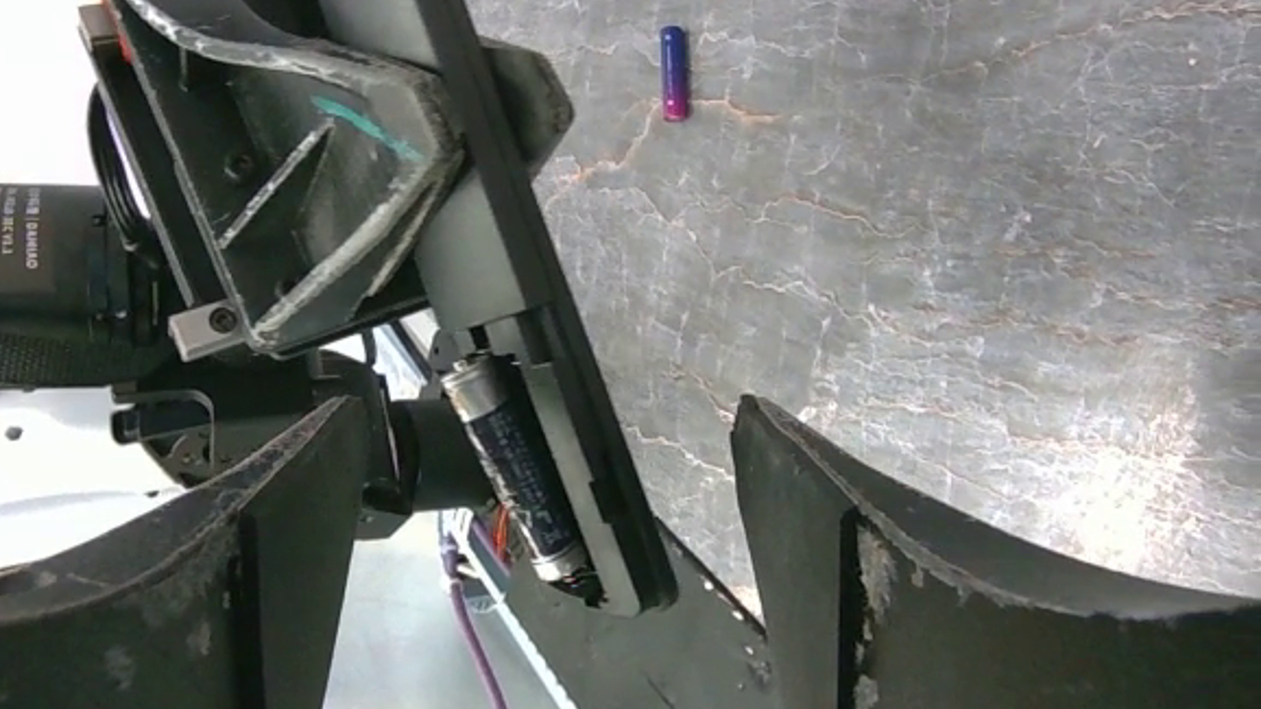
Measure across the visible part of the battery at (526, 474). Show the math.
Real size ≈ 4.3 cm
Edges: (467, 357), (575, 572)
Size in the image = √((575 − 467)² + (572 − 357)²) = 241 px
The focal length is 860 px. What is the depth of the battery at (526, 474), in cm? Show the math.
Distance from the camera = focal length × real size / size in the image = 860 × 4.3 / 241 = 15.3 cm
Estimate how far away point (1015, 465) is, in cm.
25.6
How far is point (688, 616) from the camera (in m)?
0.37
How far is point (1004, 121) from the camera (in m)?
0.26
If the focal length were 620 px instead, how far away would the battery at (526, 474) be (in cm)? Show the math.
Distance from the camera = focal length × real size / size in the image = 620 × 4.3 / 241 = 11.1 cm
